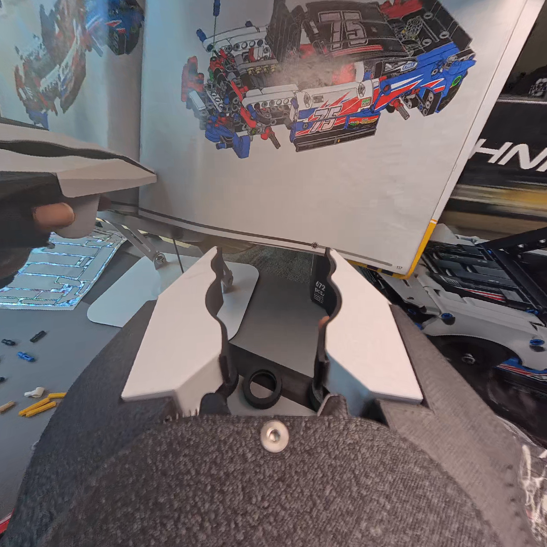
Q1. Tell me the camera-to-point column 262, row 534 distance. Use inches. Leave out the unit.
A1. 1.5

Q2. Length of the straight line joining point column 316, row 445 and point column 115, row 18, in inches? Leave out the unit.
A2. 11.2

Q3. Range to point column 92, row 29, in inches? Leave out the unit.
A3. 7.1

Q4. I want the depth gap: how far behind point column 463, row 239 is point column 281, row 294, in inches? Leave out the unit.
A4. 7.5

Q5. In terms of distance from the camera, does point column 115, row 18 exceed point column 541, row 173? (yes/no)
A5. yes

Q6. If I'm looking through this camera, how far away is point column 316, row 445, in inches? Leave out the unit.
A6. 1.9

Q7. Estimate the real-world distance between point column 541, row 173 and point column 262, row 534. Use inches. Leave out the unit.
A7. 8.8

